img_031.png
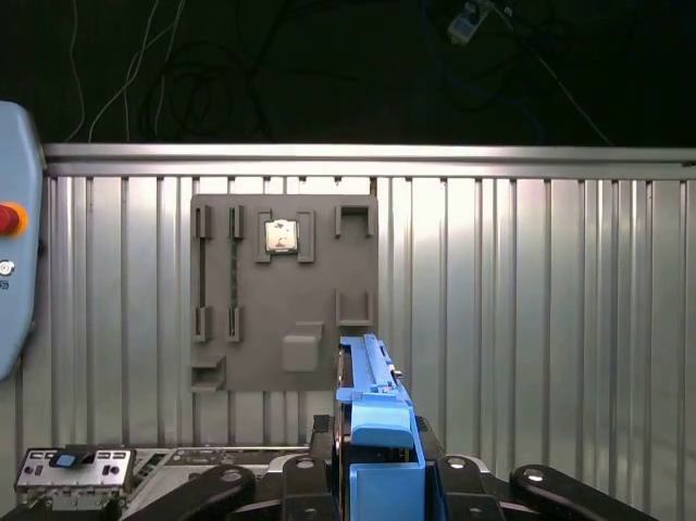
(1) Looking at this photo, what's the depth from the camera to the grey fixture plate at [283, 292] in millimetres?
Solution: 474 millimeters
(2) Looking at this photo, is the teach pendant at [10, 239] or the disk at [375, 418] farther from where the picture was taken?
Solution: the teach pendant
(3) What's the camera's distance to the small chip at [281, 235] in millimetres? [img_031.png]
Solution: 462 millimeters
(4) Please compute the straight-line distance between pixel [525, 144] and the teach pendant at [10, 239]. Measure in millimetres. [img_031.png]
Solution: 1305 millimeters
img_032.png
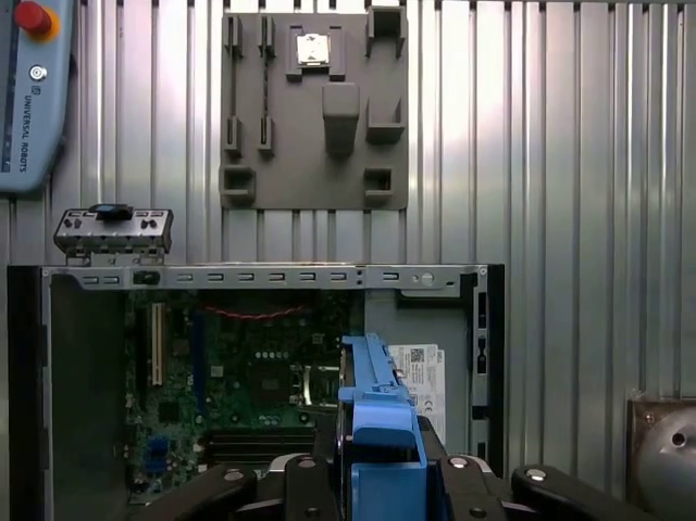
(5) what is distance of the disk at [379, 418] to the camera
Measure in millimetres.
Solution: 120 millimeters
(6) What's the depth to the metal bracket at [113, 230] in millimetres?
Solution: 346 millimeters
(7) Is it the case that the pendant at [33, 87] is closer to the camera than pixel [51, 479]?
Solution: no
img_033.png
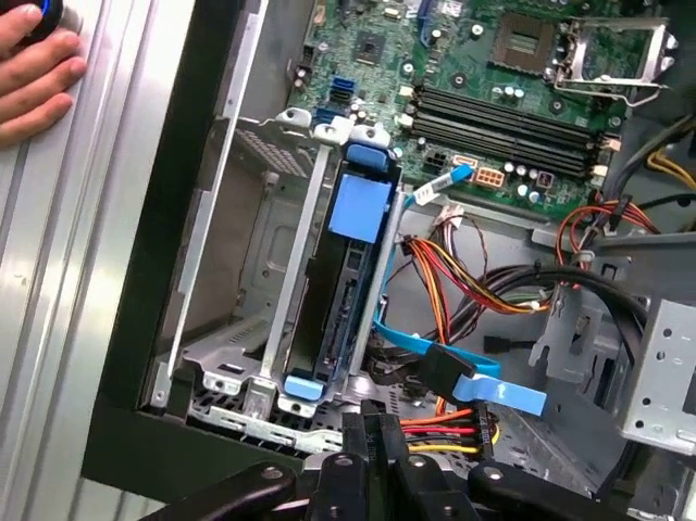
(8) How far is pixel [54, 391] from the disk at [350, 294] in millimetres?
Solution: 318 millimeters
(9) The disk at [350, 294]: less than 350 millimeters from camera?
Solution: yes
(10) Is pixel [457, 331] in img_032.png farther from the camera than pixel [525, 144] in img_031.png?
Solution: no
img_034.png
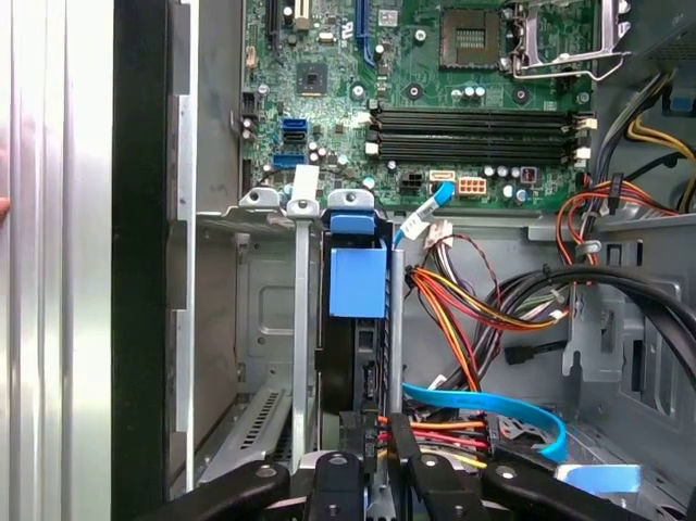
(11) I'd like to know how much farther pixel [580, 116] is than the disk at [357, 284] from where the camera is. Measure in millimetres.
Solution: 123 millimeters
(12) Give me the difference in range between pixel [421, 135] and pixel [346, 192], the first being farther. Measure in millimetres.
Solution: 134 millimeters
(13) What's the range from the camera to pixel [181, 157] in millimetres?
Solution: 151 millimeters
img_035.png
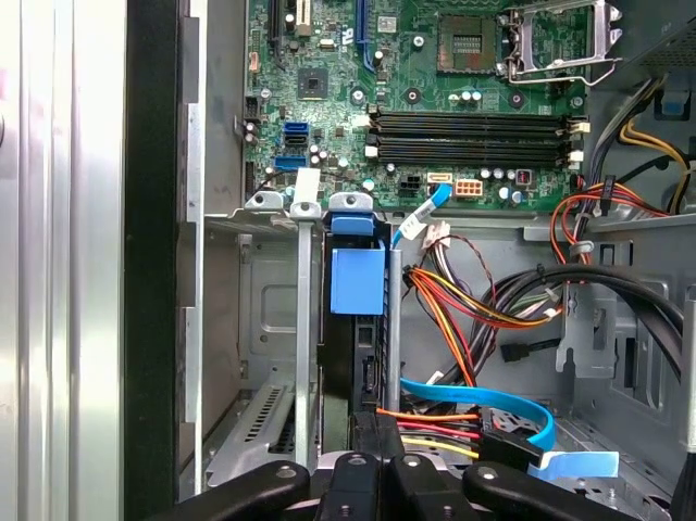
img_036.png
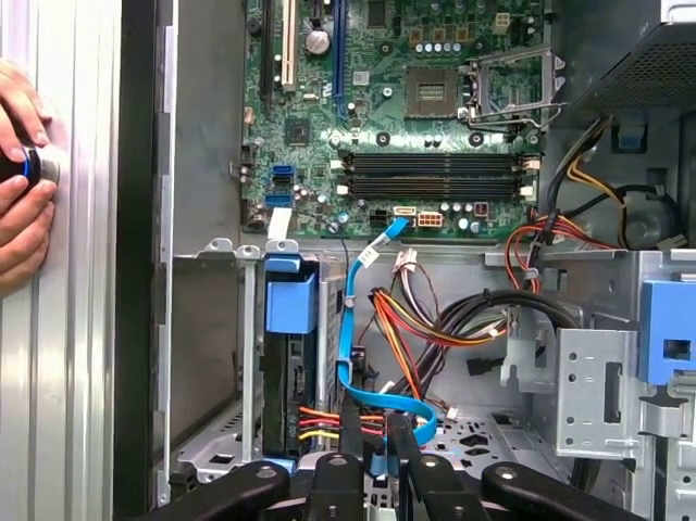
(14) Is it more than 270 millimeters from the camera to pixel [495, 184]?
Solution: yes
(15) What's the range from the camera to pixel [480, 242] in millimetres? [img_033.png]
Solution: 332 millimeters
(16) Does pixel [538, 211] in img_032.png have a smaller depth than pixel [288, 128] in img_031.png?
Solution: yes
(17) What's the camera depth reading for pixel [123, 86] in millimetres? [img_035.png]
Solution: 151 millimeters
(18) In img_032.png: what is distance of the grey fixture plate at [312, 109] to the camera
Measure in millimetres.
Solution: 473 millimeters
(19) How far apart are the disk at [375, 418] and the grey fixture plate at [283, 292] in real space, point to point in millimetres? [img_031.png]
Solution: 360 millimeters
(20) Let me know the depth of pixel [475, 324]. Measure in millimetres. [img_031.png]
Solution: 488 millimeters
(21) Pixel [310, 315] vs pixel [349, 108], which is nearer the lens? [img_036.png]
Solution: pixel [310, 315]
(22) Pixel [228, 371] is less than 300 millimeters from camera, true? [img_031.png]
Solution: no
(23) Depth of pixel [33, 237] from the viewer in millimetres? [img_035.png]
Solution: 151 millimeters
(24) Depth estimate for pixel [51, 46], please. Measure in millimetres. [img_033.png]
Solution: 330 millimeters
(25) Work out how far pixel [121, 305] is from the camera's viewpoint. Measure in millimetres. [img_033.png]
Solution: 176 millimeters
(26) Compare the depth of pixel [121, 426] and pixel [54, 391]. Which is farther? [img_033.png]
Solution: pixel [54, 391]
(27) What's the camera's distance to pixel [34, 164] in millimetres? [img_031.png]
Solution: 445 millimeters
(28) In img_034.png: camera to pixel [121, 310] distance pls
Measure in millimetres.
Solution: 146 millimeters
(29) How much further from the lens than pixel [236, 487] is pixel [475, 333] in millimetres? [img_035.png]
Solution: 169 millimeters
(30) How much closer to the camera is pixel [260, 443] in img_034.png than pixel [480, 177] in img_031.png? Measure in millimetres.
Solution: 272 millimeters
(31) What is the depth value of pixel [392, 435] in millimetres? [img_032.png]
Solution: 117 millimeters
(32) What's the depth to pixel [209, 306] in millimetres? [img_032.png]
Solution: 459 millimeters
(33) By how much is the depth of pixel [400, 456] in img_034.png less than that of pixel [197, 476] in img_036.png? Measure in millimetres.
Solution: 106 millimeters
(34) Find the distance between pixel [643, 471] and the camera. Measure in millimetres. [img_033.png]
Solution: 201 millimeters
